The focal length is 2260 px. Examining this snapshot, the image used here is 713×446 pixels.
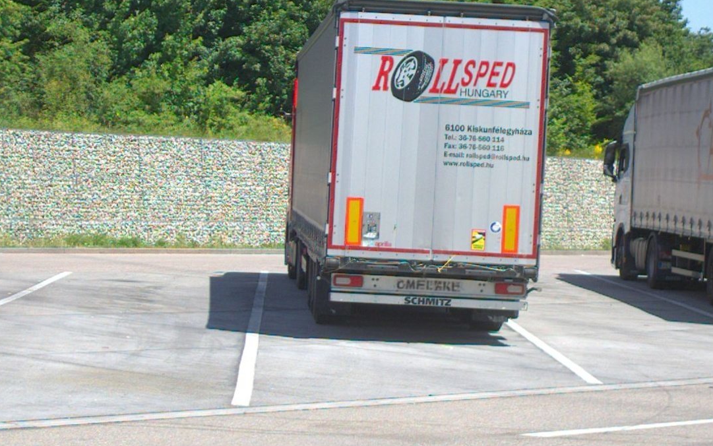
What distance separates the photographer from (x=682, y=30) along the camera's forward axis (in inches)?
2892

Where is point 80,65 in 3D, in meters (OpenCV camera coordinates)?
(-6.62, -3.75, 54.19)

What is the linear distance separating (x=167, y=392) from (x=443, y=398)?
8.35 ft

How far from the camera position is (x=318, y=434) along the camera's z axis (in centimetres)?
1643

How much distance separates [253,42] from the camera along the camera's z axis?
58.7 m

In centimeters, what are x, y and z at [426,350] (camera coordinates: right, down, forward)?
(80, 145, 2601)

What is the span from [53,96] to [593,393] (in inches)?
1352

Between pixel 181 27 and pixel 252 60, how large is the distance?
3.52m

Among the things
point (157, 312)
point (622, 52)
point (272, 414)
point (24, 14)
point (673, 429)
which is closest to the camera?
point (673, 429)

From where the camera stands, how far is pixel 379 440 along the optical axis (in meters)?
15.9

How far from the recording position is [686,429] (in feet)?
56.9

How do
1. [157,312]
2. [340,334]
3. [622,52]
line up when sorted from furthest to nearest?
[622,52]
[157,312]
[340,334]

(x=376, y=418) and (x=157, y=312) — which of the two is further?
(x=157, y=312)

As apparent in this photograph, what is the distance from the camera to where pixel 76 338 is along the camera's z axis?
2503 cm

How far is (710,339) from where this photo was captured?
29352 millimetres

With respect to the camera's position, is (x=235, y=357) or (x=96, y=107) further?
(x=96, y=107)

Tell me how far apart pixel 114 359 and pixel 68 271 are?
56.5 feet

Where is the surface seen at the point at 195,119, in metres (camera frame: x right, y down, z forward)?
(-4.09, -2.62, 57.52)

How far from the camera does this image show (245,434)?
16337mm

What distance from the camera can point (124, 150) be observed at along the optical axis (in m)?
52.4

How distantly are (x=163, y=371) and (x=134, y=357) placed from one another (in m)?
1.26

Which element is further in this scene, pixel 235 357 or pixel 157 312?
pixel 157 312

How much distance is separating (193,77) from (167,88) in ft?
4.39
